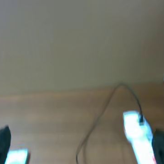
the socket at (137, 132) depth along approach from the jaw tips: 23.7cm
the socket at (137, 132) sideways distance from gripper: right 15.1cm
